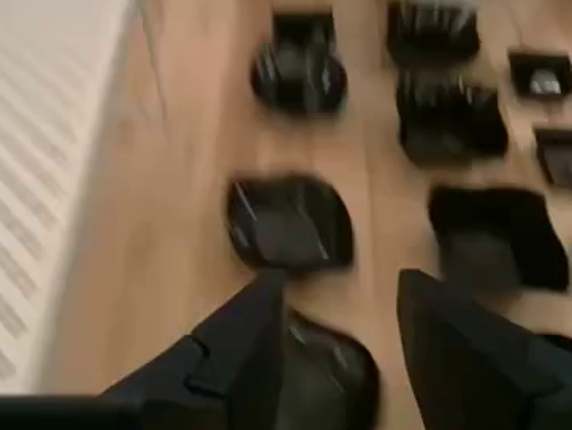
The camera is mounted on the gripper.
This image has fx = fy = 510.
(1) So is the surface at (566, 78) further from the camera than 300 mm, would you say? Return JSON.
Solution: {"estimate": true}
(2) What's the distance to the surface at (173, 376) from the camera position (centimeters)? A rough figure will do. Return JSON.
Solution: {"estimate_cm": 6}
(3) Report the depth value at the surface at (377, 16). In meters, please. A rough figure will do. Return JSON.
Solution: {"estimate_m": 0.54}
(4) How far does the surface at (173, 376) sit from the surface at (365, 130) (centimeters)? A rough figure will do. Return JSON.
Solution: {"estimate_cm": 40}
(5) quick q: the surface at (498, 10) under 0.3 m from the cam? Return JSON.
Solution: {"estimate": false}
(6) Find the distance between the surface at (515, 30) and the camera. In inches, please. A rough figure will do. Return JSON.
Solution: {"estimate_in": 21}
